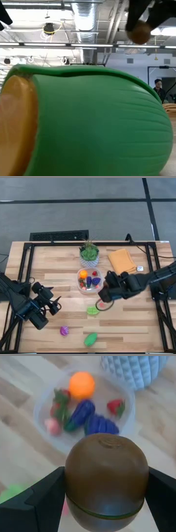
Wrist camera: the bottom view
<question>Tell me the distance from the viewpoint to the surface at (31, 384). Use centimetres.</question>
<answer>I'd estimate 36.0 centimetres.</answer>
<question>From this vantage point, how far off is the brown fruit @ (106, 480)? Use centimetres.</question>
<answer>The camera is 8.2 centimetres from the brown fruit @ (106, 480).</answer>
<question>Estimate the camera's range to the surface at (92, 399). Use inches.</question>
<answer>It's roughly 13.5 inches from the lens.</answer>
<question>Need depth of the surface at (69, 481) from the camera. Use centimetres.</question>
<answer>Its depth is about 9.2 centimetres.</answer>
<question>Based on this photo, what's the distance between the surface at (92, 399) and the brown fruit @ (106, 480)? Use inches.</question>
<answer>That's roughly 11.2 inches.</answer>
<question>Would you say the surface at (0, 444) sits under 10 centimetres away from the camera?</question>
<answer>no</answer>
